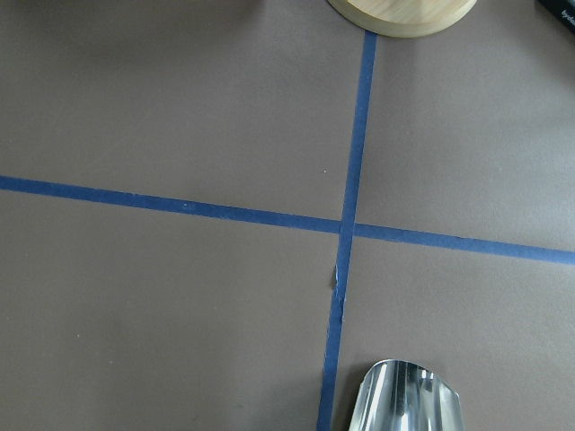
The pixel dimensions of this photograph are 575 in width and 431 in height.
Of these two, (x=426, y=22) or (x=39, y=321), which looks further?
(x=426, y=22)

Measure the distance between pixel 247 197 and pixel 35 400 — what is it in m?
0.21

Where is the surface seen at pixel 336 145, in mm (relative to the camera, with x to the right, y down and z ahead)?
(37, -54, 322)

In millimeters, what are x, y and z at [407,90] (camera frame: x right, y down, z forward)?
(94, -98, 329)

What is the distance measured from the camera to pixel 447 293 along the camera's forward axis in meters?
0.32

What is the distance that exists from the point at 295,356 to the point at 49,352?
0.575 feet

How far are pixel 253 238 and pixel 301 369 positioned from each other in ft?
0.34

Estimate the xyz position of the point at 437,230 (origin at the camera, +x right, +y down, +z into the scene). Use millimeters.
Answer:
(115, 13, 321)

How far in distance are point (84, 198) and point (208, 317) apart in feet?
0.41

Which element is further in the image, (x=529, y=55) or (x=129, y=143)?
(x=529, y=55)

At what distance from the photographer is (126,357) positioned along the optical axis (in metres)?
0.30

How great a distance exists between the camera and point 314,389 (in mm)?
305

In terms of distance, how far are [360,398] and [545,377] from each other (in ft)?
0.48

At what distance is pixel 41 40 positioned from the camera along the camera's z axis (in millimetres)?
313

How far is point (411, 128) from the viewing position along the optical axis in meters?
0.33

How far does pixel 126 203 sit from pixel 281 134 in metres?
0.13

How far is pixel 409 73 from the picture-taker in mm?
331

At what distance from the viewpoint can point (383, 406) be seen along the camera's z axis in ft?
0.97

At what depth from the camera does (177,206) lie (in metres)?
0.31

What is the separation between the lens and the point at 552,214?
1.079ft

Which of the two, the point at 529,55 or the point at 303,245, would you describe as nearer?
the point at 303,245
